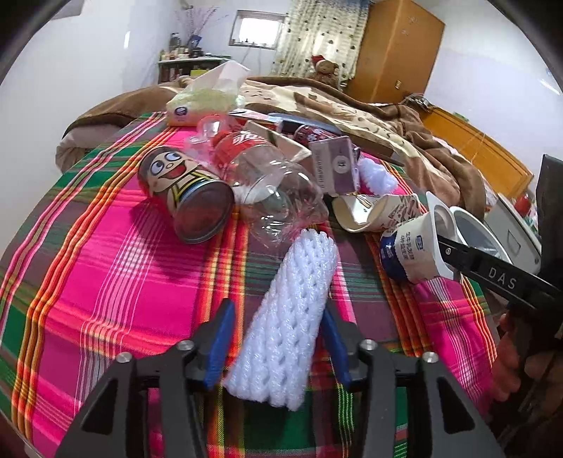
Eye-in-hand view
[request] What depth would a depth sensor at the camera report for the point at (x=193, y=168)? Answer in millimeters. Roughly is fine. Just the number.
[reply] 135
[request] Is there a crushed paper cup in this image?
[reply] yes
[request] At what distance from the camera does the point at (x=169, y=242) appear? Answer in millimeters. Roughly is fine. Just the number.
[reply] 149
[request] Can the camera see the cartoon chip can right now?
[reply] yes
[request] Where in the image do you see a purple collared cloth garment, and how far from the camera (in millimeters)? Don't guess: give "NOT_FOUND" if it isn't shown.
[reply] NOT_FOUND
